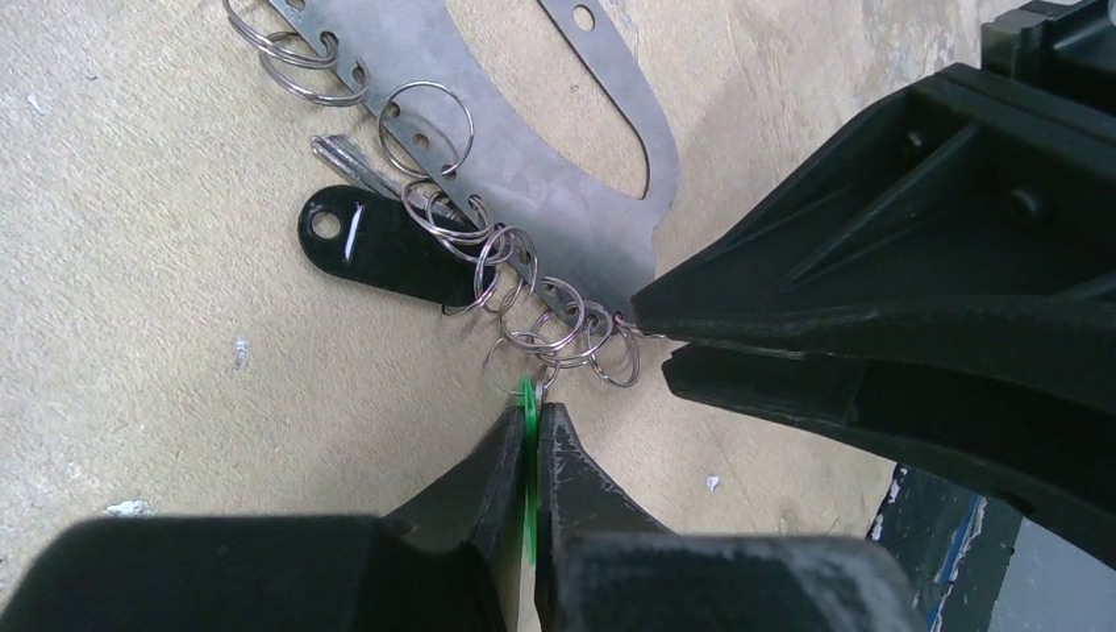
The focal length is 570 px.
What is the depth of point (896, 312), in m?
0.095
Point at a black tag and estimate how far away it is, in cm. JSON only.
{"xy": [384, 253], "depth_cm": 13.7}
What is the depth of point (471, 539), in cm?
6.7
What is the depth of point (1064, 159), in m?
0.089
